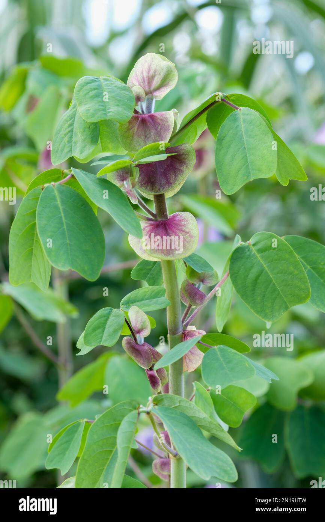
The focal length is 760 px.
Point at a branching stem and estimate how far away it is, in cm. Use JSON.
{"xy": [207, 301], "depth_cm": 39.8}
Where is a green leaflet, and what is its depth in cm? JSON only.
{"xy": [27, 246], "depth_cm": 39.0}
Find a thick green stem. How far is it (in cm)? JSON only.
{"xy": [172, 340], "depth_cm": 39.2}
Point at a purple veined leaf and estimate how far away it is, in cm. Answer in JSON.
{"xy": [167, 238], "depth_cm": 37.3}
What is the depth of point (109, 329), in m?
0.377
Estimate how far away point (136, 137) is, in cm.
37.3
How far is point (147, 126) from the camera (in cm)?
36.9
